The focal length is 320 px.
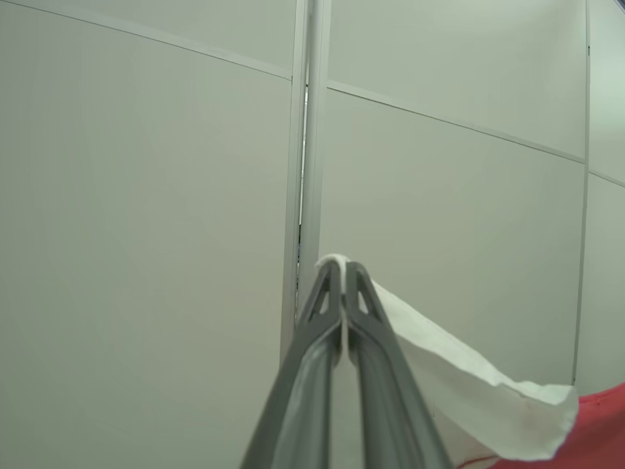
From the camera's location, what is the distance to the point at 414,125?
72.3 centimetres

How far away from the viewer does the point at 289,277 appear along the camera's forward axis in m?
0.640

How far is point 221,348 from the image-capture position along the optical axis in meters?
0.590

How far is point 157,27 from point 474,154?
731mm

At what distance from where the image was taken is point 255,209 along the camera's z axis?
2.043 feet

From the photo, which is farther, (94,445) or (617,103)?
(617,103)

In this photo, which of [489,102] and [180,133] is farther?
[489,102]

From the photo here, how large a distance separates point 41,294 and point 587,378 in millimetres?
1422

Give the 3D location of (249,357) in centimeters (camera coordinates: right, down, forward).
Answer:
(-11.8, 23.5, 61.1)

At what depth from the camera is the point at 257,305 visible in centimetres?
62.1

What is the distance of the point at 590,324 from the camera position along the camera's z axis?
906 millimetres

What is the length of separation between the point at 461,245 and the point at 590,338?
0.630 metres

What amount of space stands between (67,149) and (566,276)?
1.305 m

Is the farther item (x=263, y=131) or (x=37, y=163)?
(x=263, y=131)

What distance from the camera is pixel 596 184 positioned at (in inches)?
34.97

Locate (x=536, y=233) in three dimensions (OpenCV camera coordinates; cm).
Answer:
(68.0, -0.5, 88.2)

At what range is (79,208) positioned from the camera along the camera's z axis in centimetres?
51.2

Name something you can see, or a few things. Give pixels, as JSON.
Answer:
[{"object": "garment", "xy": [473, 384]}]
